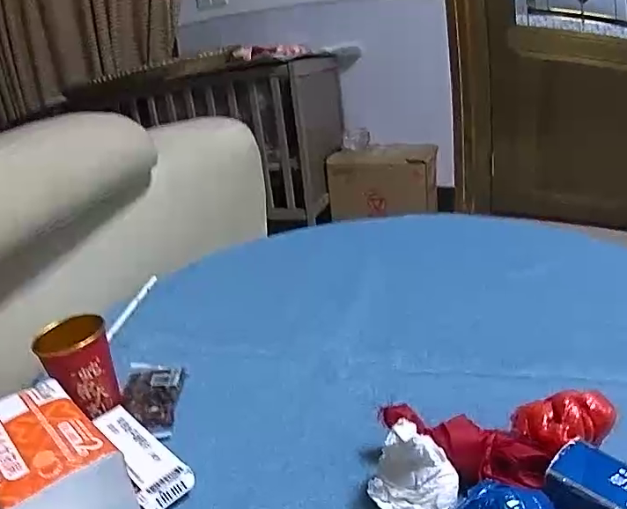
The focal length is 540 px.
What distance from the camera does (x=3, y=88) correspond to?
317.1 centimetres

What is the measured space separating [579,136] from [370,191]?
1145 millimetres

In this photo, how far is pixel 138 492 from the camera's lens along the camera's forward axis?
1.137 feet

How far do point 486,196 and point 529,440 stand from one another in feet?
8.450

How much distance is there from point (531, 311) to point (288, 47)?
2.063 metres

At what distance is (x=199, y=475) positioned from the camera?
377 millimetres

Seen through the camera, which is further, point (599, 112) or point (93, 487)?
point (599, 112)

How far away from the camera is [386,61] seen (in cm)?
261.3

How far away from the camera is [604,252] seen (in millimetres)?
723

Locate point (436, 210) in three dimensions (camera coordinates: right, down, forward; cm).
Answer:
(62.1, -24.6, 273.4)

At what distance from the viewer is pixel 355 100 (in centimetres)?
273.1

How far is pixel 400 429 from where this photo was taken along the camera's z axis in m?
0.311

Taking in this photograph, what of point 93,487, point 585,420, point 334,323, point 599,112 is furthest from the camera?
point 599,112

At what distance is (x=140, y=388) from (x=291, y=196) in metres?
1.890

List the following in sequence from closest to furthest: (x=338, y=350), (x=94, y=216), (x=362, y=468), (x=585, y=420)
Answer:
(x=585, y=420) < (x=362, y=468) < (x=338, y=350) < (x=94, y=216)

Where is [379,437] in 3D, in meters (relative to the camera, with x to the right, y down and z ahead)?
(0.052, 0.140, 0.399)

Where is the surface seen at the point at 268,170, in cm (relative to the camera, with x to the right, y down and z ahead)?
(-18.8, -36.6, 230.2)

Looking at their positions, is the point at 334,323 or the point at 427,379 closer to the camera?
the point at 427,379

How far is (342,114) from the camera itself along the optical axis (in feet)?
8.982

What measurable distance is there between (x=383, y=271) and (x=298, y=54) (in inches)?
69.53

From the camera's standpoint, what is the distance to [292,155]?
2.253m

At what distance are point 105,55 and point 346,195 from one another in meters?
1.731
